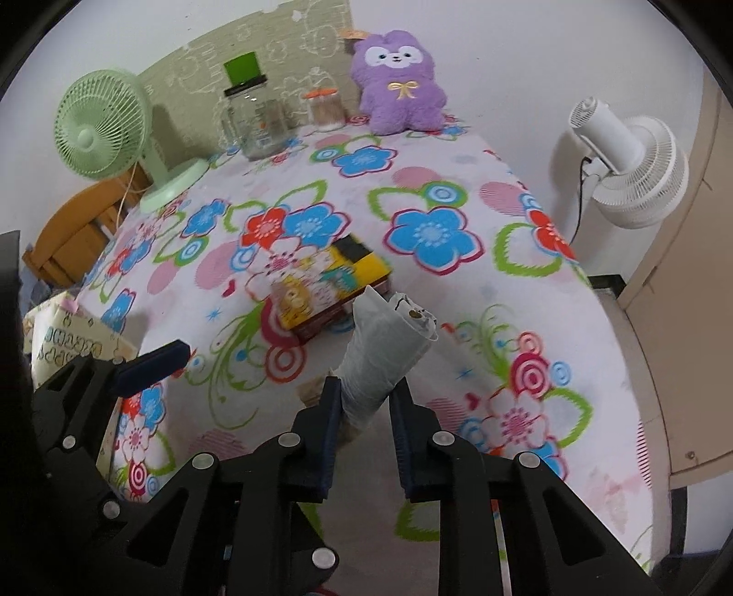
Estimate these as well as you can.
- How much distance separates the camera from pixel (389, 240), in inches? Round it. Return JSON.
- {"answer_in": 9}
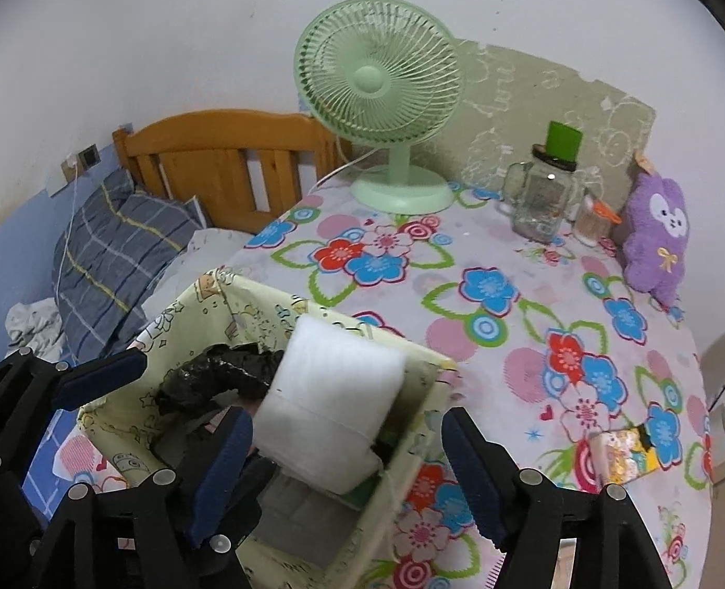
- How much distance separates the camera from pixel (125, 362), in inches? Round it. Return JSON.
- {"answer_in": 5}
